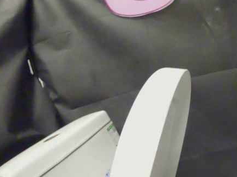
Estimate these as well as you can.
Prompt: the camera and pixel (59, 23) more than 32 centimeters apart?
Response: yes

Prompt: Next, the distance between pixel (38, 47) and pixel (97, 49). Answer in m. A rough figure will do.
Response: 0.26 meters

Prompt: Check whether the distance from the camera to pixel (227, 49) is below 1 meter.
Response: yes

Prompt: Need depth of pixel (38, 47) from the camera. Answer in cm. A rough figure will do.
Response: 69 centimeters

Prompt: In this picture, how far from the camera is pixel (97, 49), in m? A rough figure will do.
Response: 0.67 meters

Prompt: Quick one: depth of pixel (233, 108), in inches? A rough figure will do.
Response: 22 inches

